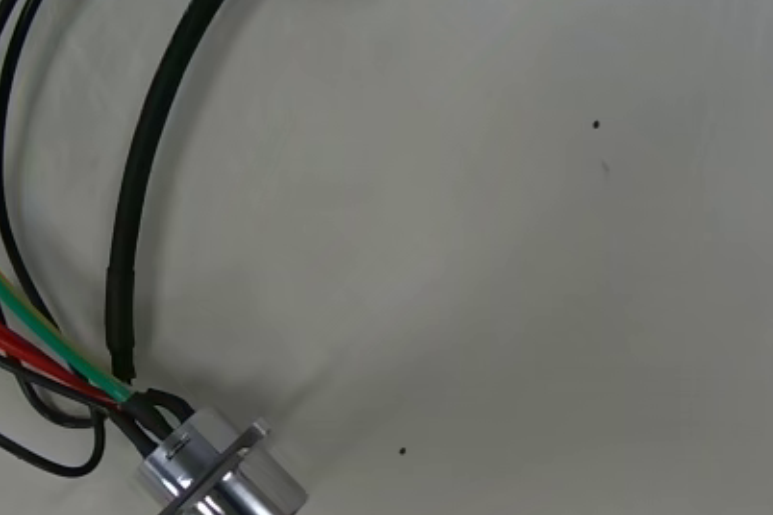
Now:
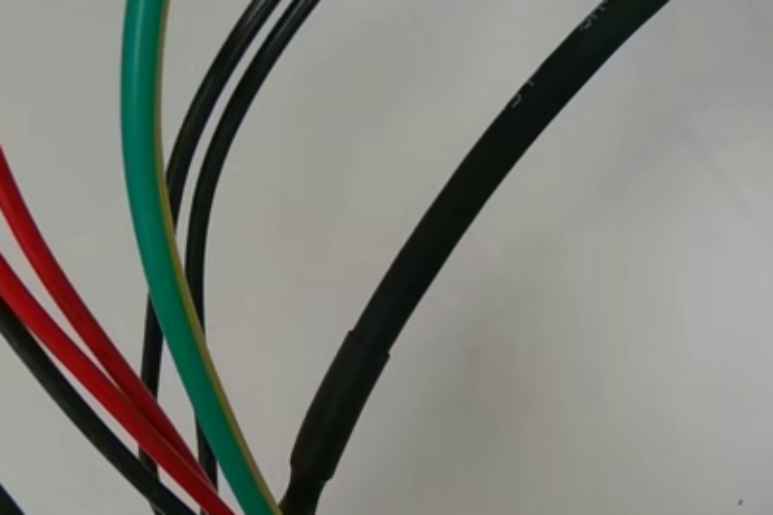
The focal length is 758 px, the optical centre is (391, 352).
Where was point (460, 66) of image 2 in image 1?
out of view
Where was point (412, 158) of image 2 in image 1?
out of view
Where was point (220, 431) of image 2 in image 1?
on the gripper
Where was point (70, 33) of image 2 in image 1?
out of view
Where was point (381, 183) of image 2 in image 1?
out of view
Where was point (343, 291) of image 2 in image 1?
out of view
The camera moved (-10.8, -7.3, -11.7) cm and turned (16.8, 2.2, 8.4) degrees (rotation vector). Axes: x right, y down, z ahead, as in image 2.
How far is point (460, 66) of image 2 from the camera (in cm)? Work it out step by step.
Match in image 1: out of view, so can't triangulate
Estimated depth ≈ 27.0 cm
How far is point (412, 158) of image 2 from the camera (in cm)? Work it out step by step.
Match in image 1: out of view, so can't triangulate
Estimated depth ≈ 26.3 cm
